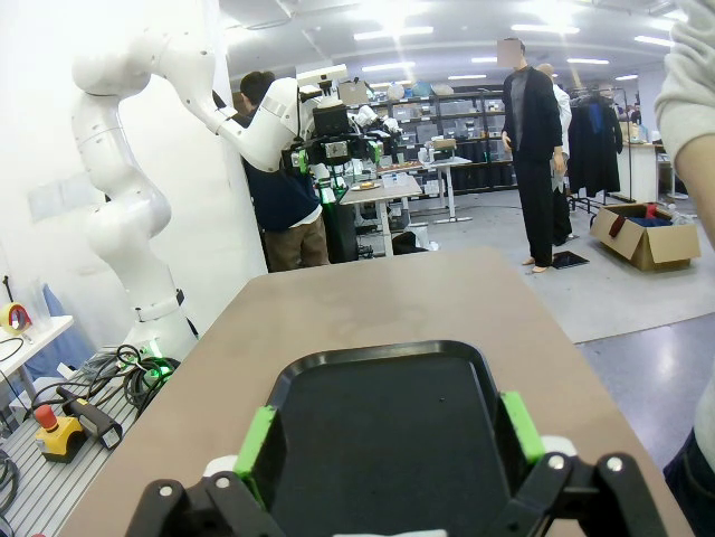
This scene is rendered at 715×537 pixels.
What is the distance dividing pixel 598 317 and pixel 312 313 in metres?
2.21

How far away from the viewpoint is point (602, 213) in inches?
127.26

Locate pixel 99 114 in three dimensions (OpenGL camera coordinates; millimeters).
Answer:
(-494, 332, -657)

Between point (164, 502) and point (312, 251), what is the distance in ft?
7.63

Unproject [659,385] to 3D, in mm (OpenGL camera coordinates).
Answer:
(1479, -491, -1490)

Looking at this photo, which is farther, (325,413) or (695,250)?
(695,250)

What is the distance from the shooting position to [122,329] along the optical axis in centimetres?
221.5

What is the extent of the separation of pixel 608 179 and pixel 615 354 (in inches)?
103.23

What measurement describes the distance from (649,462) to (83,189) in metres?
2.53

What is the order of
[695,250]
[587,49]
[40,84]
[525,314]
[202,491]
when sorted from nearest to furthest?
[202,491], [525,314], [40,84], [695,250], [587,49]

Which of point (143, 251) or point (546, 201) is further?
point (546, 201)

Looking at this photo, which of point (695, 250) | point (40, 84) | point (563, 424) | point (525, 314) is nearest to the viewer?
point (563, 424)

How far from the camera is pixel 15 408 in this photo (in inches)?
49.46

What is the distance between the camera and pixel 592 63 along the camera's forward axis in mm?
4959

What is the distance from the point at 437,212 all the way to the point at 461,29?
8.541 ft

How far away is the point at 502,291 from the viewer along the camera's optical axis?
0.64 m

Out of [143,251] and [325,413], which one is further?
[143,251]

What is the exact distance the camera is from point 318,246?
2.41 m

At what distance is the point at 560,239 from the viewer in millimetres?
3489

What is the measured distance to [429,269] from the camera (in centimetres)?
80.6

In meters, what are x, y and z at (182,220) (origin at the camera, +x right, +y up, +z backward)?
(-0.793, 0.291, -1.825)

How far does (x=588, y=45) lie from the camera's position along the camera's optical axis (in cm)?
461.5

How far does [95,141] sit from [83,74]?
0.464 feet
